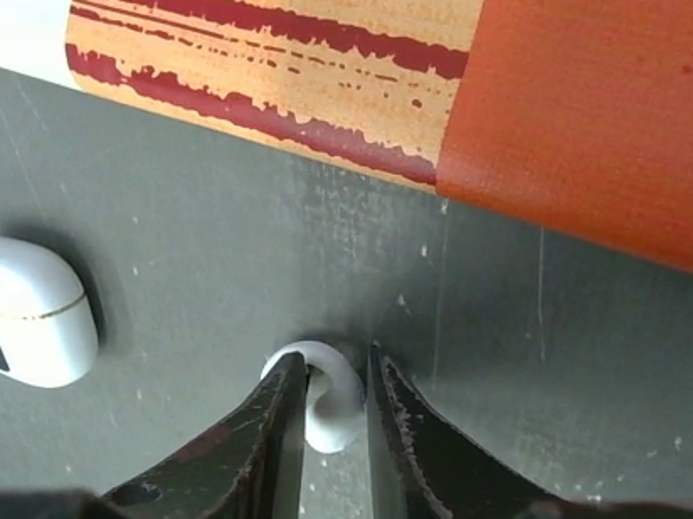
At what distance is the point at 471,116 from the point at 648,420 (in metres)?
0.07

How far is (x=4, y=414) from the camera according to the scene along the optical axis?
0.27m

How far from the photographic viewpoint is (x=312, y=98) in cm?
11.8

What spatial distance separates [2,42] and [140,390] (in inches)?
4.22

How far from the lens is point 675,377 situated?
0.377ft

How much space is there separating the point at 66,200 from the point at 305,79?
4.01 inches

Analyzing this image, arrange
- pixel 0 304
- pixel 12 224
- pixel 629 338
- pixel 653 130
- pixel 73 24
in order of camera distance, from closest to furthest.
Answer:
pixel 653 130
pixel 629 338
pixel 73 24
pixel 0 304
pixel 12 224

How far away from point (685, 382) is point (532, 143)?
5.2cm

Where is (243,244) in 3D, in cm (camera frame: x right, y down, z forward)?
(-2.5, -0.4, 15.8)

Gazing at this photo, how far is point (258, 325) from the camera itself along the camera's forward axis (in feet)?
0.55

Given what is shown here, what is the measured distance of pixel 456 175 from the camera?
0.358ft

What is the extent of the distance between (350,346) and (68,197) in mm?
95

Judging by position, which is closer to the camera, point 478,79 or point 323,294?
point 478,79

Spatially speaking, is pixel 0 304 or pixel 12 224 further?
pixel 12 224

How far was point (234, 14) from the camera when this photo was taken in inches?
4.91

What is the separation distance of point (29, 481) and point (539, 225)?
26.4 cm

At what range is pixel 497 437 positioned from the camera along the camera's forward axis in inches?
5.56

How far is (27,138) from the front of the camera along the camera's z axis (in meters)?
0.19

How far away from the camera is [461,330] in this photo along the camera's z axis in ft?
0.44

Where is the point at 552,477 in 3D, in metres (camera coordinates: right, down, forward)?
(0.044, 0.046, 0.138)

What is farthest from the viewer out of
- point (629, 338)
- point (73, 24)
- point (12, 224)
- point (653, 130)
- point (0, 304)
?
point (12, 224)

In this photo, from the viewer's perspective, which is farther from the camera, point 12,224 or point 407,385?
point 12,224

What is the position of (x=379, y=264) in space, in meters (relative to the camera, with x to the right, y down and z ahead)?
(0.007, 0.001, 0.140)
